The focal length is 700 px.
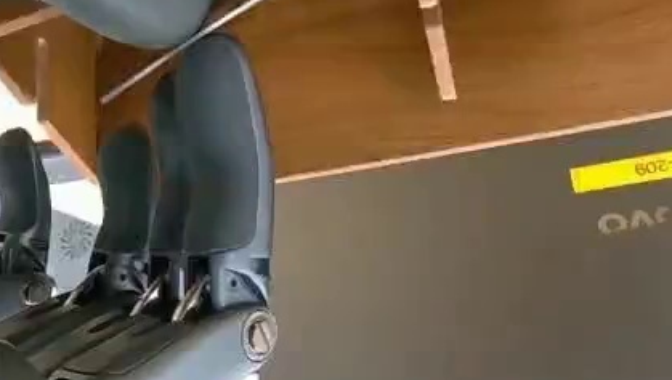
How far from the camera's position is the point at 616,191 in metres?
0.309

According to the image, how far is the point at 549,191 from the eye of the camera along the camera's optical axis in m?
0.318

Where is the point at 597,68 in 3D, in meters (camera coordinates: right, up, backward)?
(0.058, 0.027, -0.169)

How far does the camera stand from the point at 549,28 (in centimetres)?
17.5

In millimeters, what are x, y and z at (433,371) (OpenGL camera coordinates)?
(38, -74, -291)

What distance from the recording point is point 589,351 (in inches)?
10.97

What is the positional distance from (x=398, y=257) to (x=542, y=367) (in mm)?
76

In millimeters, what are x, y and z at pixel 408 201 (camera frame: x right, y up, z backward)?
(32, -5, -338)

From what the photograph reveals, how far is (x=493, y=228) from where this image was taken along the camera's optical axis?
0.317m

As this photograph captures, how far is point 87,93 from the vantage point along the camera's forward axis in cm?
19.2

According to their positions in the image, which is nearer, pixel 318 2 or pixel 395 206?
pixel 318 2

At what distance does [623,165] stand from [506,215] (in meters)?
0.050

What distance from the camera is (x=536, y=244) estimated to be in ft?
1.008

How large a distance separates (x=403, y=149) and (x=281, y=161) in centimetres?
3.1

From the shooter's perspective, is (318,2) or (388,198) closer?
(318,2)

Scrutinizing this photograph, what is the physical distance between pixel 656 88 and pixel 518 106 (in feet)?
0.091

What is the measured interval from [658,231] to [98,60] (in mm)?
223

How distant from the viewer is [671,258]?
28.8 cm

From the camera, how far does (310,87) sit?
0.185 meters

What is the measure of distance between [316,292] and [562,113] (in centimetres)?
18.2
